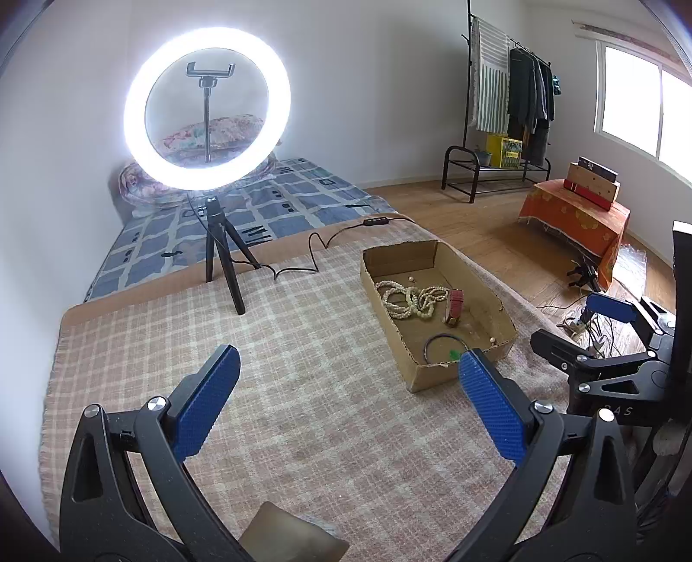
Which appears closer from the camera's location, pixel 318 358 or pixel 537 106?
pixel 318 358

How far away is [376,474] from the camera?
0.228 metres

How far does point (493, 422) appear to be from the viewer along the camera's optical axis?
0.072 metres

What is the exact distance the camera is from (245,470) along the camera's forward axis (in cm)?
22.2

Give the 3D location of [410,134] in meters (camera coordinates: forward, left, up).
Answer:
(1.845, -0.497, 1.081)

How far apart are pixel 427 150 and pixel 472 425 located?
7.122ft

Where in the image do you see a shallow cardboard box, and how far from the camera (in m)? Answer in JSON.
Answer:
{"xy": [462, 267], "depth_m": 0.443}

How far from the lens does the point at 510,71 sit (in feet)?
4.606

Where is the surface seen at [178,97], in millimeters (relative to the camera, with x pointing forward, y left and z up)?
(1015, 932, 973)

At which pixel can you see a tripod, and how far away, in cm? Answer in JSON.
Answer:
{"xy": [225, 260], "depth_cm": 42.4}

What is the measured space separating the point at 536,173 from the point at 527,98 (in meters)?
1.228

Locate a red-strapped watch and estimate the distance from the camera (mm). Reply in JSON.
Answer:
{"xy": [454, 305], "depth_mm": 369}

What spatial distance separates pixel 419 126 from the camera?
1.833 meters

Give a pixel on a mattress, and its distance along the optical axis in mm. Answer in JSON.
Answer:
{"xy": [242, 208], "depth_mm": 885}

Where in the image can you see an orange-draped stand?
(575, 216)

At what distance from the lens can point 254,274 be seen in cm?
52.6

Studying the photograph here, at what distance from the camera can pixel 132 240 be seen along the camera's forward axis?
73.8 centimetres

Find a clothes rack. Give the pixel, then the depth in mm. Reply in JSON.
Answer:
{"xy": [510, 100], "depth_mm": 1549}

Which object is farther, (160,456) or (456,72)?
(456,72)

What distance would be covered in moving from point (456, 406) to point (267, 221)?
697 millimetres

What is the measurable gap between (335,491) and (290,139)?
5.621 ft

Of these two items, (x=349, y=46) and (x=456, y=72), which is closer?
(x=349, y=46)

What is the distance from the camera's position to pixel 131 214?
88.2cm
